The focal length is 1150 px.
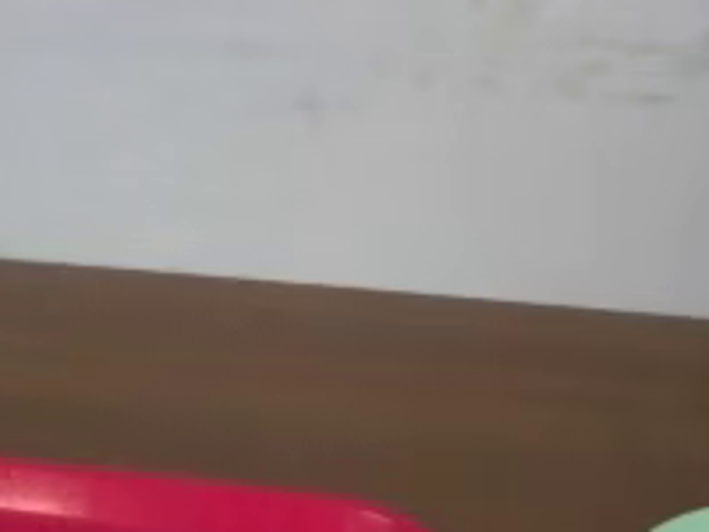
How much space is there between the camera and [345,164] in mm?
612

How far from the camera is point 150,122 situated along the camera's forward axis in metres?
0.611

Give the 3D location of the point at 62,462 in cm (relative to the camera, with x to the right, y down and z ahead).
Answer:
(-11.9, 8.0, 45.4)

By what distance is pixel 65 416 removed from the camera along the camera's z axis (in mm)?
489

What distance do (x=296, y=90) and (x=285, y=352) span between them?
0.449 feet

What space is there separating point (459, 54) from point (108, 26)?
177 millimetres

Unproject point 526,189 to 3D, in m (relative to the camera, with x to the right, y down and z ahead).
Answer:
(0.088, -0.038, 0.609)

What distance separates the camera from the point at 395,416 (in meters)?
0.507

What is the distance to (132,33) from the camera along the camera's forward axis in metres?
0.596

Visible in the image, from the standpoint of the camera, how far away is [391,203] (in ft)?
2.024

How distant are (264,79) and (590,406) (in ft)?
0.759

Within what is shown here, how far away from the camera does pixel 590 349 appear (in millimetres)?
586

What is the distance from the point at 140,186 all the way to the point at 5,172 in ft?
0.247

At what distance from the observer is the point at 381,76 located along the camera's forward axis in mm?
594

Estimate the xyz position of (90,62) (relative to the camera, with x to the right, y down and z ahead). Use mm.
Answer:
(-137, -104, 603)

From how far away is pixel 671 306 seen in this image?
626mm
